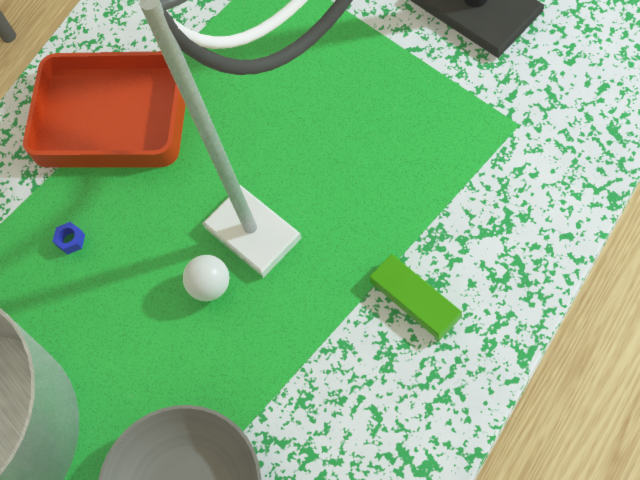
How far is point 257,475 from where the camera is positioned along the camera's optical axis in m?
0.86

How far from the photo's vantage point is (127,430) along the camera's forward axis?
2.927ft

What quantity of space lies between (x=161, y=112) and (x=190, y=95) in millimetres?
312

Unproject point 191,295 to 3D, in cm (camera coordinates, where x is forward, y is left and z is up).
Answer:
(94.6, 11.8, -5.1)

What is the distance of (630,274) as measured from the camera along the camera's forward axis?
5.170 ft

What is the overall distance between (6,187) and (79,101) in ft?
0.38

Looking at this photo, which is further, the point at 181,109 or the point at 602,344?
the point at 602,344

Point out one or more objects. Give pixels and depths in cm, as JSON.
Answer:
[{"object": "ball", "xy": [206, 278], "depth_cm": 93.2}, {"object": "nut", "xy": [66, 231], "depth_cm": 100.8}]

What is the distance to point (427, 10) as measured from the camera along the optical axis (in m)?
1.06

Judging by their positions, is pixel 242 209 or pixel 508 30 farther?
pixel 508 30

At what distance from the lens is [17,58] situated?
188.9 cm

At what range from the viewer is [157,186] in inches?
40.30

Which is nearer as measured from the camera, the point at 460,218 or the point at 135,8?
the point at 460,218

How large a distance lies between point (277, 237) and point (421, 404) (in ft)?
0.67

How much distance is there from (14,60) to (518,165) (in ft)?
3.94

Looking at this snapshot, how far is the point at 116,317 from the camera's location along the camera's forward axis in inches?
38.26

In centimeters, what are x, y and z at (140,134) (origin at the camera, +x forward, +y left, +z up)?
(104.7, 18.2, 10.7)

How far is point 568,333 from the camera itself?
1.55 meters
